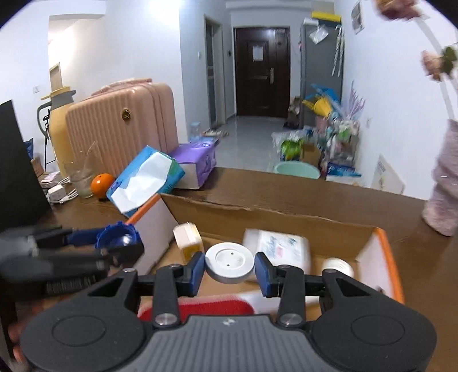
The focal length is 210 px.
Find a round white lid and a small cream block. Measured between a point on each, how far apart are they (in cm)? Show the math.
Round white lid: at (230, 262), depth ≈ 14.4 cm
Small cream block: at (187, 239), depth ≈ 27.6 cm
Difference in the image plane ≈ 5.6 cm
Depth difference = 27.6 − 14.4 = 13.2 cm
Distance = √(difference in the image plane² + depth difference²) = √(5.6² + 13.2²) = 14.3 cm
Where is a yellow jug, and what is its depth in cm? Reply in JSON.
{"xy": [59, 126], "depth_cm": 47.0}
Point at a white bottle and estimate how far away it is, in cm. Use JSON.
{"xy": [280, 247], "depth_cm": 25.2}
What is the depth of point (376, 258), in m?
0.216
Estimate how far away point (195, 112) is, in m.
2.832
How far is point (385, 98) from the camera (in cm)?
98.6
